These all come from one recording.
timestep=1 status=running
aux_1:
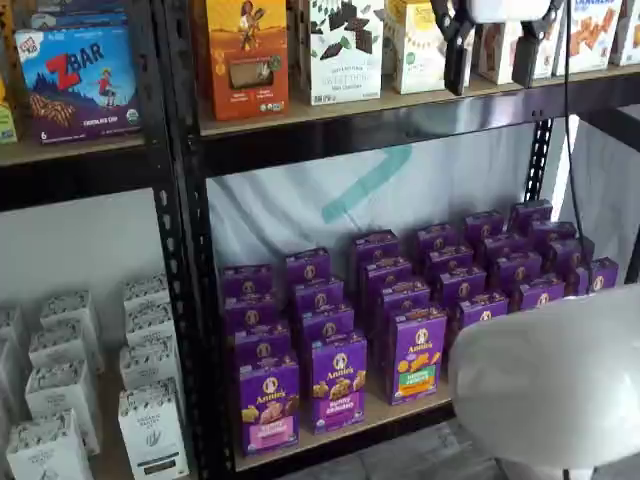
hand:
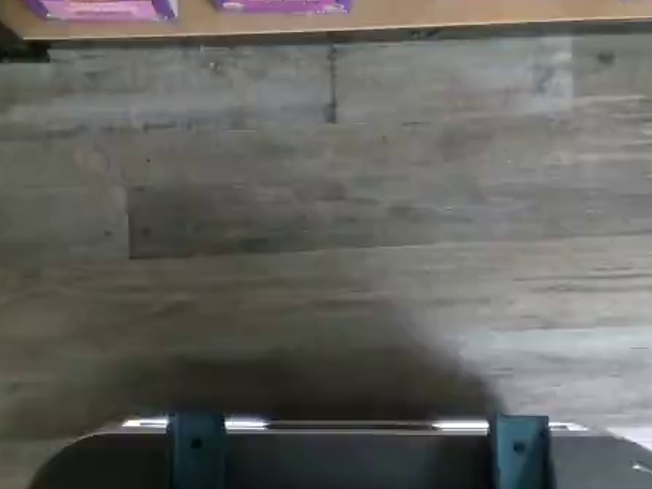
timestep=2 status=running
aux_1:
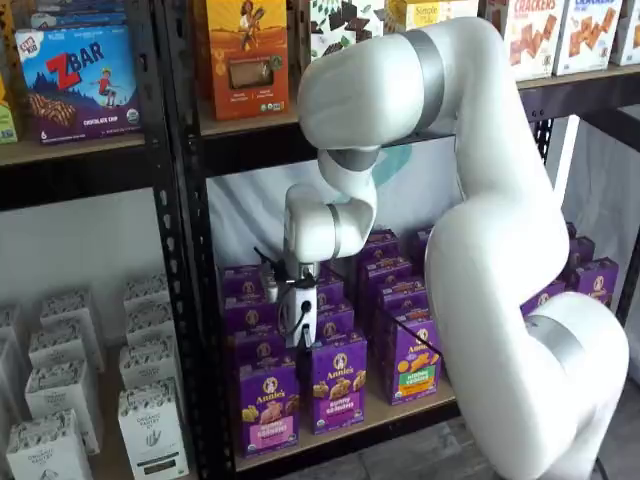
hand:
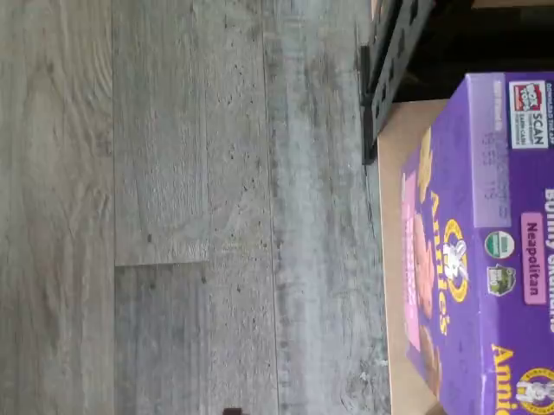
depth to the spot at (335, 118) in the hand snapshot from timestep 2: 18.6 inches
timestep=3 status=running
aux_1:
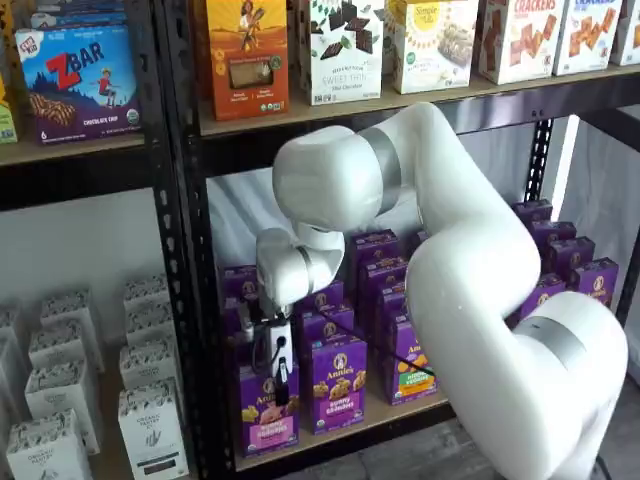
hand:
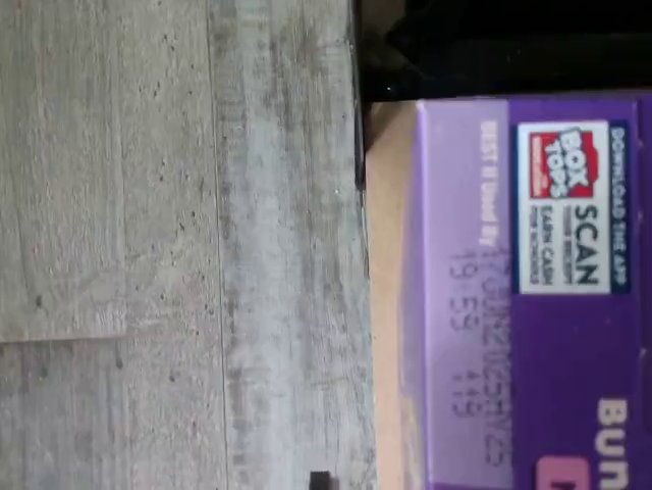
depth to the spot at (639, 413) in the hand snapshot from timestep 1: 38.7 inches
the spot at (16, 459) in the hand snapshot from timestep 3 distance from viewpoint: 14.6 inches
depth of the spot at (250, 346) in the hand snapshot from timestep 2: 17.9 inches
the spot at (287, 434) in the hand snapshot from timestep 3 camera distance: 14.3 inches
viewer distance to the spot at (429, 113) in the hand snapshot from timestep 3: 3.6 inches
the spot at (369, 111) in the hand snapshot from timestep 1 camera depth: 39.5 inches
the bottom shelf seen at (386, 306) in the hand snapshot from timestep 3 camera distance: 11.5 inches
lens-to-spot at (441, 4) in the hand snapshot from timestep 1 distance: 37.1 inches
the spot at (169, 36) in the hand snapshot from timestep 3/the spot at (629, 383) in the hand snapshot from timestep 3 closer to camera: The spot at (629, 383) in the hand snapshot from timestep 3
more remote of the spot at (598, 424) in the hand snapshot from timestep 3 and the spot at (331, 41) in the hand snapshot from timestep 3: The spot at (331, 41) in the hand snapshot from timestep 3
